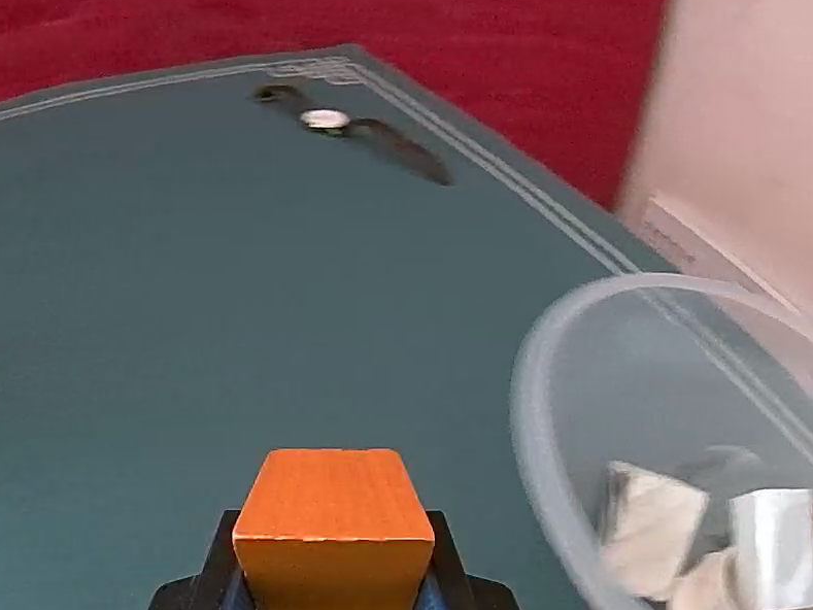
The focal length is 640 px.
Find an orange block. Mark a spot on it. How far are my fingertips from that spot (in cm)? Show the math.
Where the fingertips would meet: at (341, 532), depth ≈ 13.1 cm
Orange block: at (333, 534), depth ≈ 9.3 cm
Forward = object depth − fingertip depth = 9.3 − 13.1 = -3.8 cm
Right of the fingertips ≈ -0.1 cm
Down from the fingertips ≈ -1.0 cm
Total distance = √(forward² + right² + down²) = √((-3.8)² + (-0.1)² + (-1.0)²) = 3.9 cm
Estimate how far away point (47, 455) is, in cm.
22.3
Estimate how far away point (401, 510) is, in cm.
10.4
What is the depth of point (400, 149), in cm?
41.2
